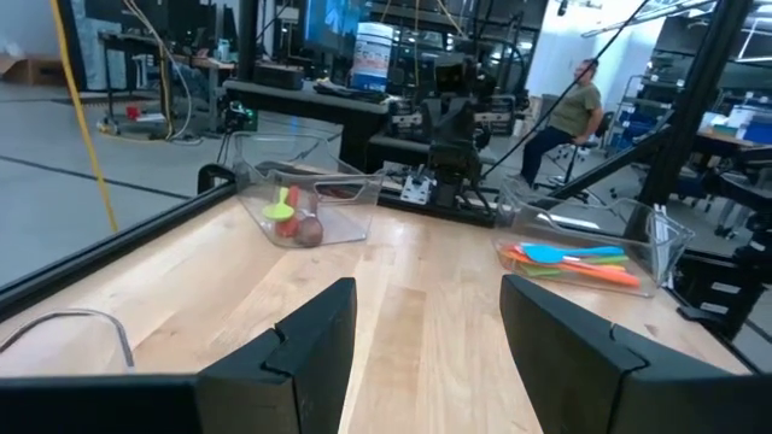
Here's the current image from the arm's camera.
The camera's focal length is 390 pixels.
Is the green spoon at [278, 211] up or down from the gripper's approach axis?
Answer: down
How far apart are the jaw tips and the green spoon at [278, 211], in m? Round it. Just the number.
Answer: 0.43
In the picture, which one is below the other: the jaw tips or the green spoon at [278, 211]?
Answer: the jaw tips
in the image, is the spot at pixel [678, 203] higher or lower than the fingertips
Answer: higher
